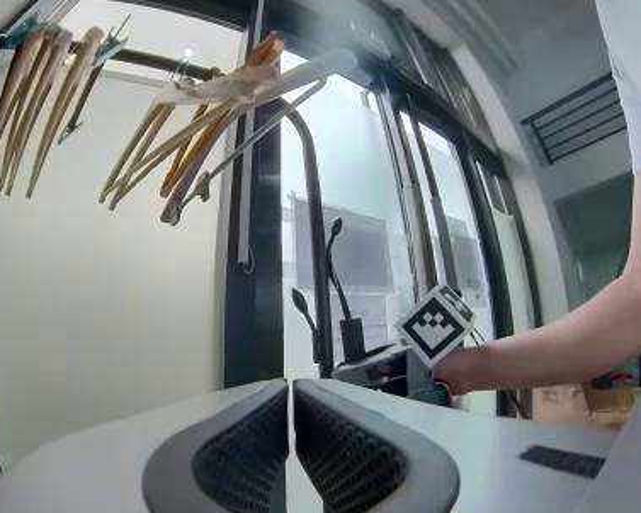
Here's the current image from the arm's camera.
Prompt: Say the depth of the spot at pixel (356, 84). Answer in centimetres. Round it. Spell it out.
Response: one hundred twenty-nine centimetres

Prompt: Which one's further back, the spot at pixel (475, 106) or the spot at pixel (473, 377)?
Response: the spot at pixel (475, 106)

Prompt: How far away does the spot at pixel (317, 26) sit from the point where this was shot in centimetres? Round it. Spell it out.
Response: one hundred thirteen centimetres

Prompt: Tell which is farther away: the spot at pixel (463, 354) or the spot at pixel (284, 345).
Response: the spot at pixel (284, 345)

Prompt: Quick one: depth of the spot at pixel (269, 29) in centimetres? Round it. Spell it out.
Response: ninety-eight centimetres

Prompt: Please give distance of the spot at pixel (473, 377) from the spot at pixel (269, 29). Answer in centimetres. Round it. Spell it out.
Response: one hundred forty-nine centimetres

